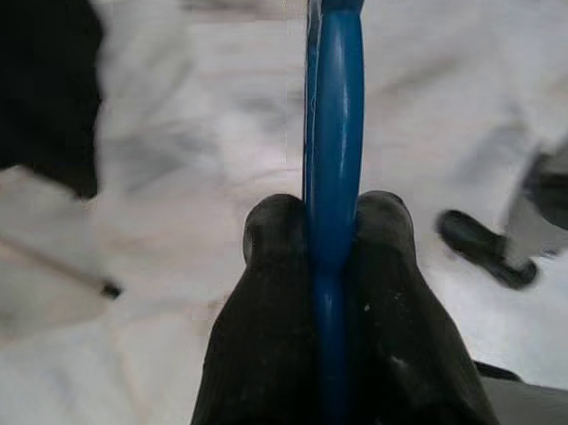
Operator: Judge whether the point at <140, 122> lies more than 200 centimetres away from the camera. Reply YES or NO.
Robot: NO.
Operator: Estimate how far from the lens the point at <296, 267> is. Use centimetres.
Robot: 6.9 centimetres.
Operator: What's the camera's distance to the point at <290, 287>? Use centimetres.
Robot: 6.4 centimetres.
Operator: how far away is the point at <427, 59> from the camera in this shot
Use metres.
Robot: 0.792 metres.
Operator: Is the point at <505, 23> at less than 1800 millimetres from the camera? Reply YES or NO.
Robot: YES.
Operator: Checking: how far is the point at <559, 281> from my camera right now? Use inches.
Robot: 27.4 inches.
